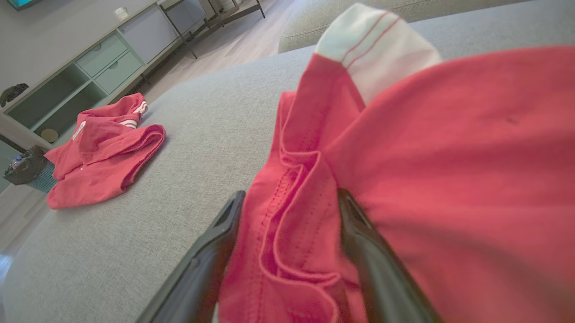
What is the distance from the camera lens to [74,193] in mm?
253

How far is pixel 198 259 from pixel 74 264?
233mm

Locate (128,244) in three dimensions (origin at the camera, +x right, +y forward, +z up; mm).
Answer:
(-135, 184, -55)

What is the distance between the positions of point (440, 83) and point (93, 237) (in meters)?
0.298

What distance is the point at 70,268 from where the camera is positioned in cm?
20.6

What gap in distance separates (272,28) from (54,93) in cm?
165.1

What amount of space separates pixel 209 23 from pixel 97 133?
281.9cm

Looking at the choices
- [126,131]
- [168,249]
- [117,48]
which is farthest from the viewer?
[117,48]

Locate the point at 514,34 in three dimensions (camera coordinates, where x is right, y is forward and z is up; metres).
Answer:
(0.166, 0.150, 0.106)

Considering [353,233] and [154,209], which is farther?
[154,209]

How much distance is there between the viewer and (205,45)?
2.175 metres

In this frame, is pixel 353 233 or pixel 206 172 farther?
pixel 206 172

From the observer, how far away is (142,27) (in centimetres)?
185.0

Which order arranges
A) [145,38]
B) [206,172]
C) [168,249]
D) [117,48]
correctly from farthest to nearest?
1. [145,38]
2. [117,48]
3. [206,172]
4. [168,249]

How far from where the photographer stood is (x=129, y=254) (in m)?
0.176

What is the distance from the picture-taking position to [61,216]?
0.284m

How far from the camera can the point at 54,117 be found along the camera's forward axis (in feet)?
4.950

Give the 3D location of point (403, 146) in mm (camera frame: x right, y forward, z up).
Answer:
(43, 81, 12)

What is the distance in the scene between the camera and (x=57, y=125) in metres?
1.525

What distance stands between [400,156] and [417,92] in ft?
0.076

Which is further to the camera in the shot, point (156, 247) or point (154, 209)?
point (154, 209)

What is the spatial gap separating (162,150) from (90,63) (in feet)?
6.669

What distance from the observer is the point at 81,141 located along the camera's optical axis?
26.6cm
